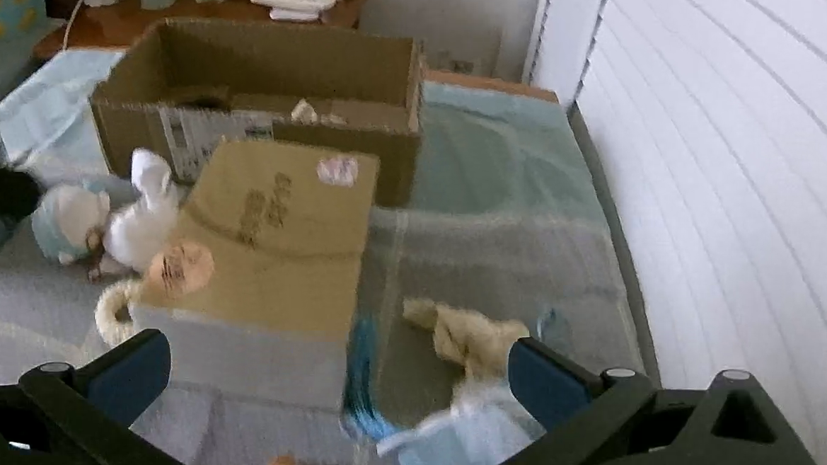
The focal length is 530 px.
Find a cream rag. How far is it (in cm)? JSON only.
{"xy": [459, 325], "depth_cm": 24.5}
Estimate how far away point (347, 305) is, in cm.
21.8
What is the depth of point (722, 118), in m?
0.235
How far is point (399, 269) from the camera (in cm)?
31.1
